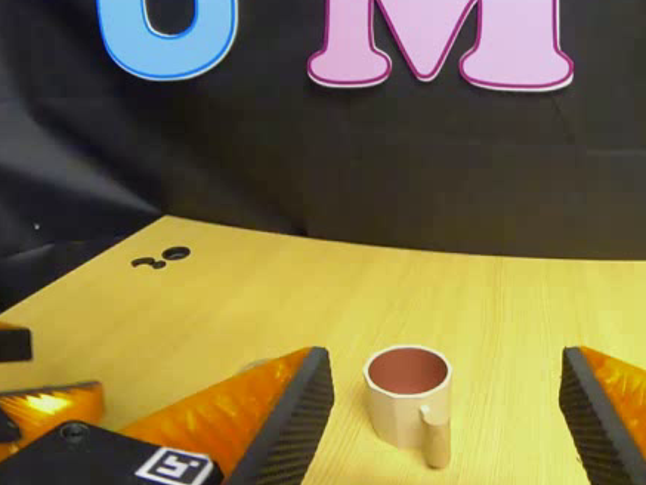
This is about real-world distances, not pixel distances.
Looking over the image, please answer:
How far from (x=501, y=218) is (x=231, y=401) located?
0.61 meters

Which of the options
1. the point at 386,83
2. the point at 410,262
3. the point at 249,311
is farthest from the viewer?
the point at 410,262

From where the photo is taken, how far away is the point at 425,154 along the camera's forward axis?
63.9 centimetres

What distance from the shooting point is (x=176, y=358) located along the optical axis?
1.903ft

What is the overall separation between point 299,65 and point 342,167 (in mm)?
184

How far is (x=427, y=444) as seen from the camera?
1.190 ft

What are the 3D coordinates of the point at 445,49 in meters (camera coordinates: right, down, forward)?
(0.147, -0.272, 0.535)

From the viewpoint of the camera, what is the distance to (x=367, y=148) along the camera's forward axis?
0.67 metres

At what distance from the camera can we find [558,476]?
1.139ft

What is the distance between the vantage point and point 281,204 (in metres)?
0.82

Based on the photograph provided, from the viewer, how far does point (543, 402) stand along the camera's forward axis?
437 mm

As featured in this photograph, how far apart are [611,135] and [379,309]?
412 millimetres

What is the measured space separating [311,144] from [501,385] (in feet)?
1.50

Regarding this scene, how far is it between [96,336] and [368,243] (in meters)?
0.47

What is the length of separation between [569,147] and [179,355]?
0.60 metres

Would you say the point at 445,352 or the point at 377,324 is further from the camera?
the point at 377,324

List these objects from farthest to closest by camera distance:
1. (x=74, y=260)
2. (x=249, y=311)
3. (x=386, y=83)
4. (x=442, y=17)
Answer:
(x=74, y=260) → (x=249, y=311) → (x=386, y=83) → (x=442, y=17)

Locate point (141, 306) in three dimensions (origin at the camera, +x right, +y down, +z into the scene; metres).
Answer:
(-0.283, 0.121, 0.696)

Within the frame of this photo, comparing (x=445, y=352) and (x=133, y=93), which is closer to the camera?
(x=445, y=352)

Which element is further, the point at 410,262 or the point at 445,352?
the point at 410,262

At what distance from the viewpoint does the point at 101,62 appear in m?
0.74

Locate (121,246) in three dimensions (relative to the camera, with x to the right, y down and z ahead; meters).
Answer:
(-0.401, 0.026, 0.892)

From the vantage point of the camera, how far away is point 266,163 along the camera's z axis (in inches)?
29.92
